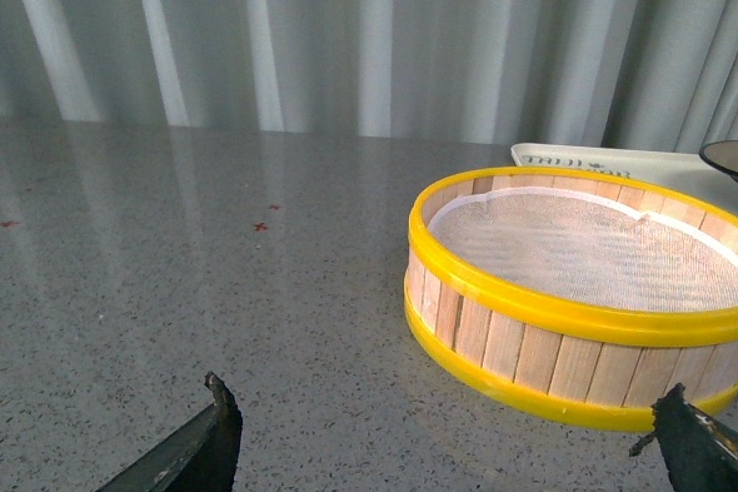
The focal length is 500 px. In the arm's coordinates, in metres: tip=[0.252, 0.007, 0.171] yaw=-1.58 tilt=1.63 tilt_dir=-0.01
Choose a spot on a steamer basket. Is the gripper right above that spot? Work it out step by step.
Steamer basket: pixel (563, 359)
Where the gripper would land: below the image
Offset right in the image ≈ 0.071 m
Offset up in the image ≈ 0.120 m
Image right, in the arm's axes = (cos(yaw), sin(yaw)) = (cos(-1.58), sin(-1.58)) = (-0.009, -1.000)
Image up, in the arm's axes = (-sin(yaw), cos(yaw)) = (1.000, -0.009)
Move = offset right × image right + offset up × image up = 0.071 × (-0.009, -1.000) + 0.120 × (1.000, -0.009) = (0.119, -0.072) m
Target = tip + move = (0.252, 0.007) + (0.119, -0.072) = (0.371, -0.065) m
Length of the move = √(0.119² + (-0.072)²) = 0.139 m
Lined up (within 0.02 m)? 0.139 ≥ 0.02, so no
